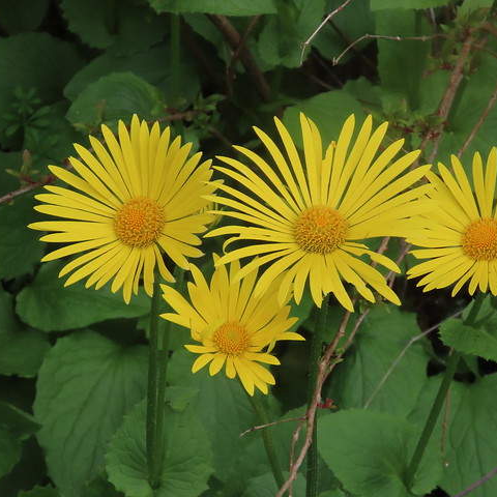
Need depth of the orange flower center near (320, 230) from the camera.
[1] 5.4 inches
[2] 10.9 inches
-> 2
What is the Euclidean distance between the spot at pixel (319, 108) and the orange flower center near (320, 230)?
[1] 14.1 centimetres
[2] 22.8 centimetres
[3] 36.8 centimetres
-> 1
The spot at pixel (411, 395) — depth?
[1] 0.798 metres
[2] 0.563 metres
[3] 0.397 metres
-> 3
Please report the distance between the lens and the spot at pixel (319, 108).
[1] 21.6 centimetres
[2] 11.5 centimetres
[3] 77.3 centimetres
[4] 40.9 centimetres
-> 4
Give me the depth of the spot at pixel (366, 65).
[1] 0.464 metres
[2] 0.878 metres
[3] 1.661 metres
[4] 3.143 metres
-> 1
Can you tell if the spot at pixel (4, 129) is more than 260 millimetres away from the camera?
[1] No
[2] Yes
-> 2
